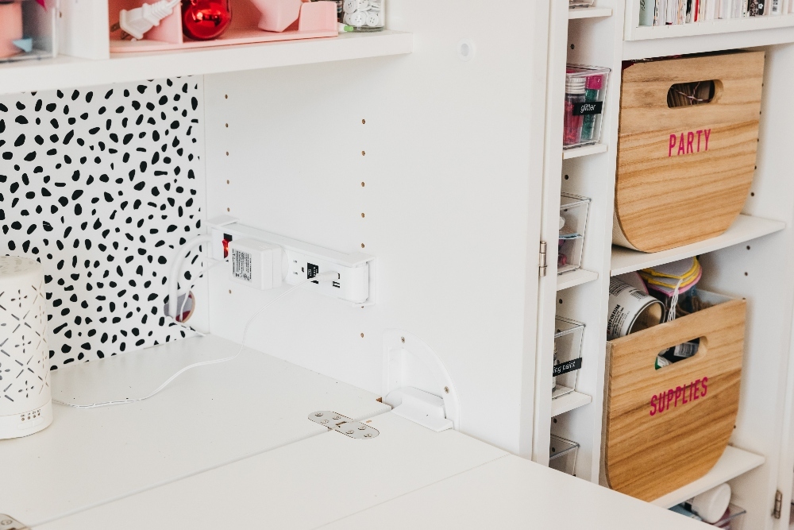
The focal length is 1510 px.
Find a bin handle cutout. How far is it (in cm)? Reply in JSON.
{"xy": [693, 93], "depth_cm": 192.5}
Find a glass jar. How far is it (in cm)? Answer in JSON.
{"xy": [569, 110], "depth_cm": 168.8}
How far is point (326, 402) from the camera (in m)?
1.851
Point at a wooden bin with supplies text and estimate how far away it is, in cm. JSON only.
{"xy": [672, 400], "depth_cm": 191.3}
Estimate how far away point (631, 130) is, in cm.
175.4
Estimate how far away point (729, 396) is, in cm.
201.0
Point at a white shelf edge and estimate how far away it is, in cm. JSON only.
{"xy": [694, 249], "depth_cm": 187.4}
